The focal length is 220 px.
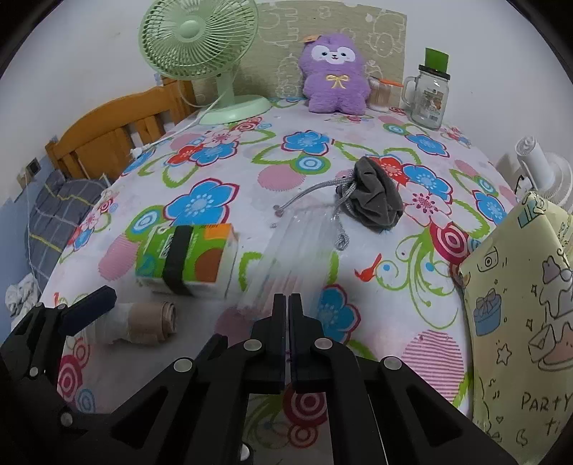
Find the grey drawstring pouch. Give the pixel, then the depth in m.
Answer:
(376, 196), 0.154 m

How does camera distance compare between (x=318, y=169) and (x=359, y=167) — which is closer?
(x=359, y=167)

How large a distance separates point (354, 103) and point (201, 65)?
0.299 meters

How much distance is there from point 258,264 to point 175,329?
8.1cm

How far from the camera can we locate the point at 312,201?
0.211 metres

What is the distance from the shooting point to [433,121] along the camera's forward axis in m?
0.334

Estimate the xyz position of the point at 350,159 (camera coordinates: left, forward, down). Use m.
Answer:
(-0.084, 0.261, -0.111)

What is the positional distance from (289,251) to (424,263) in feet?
0.381

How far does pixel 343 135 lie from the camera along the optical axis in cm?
31.0

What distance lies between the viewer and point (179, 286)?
144 mm

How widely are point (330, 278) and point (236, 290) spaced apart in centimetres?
6.9

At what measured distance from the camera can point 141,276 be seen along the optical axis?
0.468 feet

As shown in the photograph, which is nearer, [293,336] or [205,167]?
[293,336]

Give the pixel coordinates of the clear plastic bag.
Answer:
[300,246]

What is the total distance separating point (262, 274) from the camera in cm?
16.4

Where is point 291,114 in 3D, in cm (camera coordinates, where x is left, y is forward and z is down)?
(-1.3, 38.5, -26.0)

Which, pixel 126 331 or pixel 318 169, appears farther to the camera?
pixel 318 169

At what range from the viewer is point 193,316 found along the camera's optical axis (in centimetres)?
14.5

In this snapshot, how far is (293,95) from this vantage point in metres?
0.483
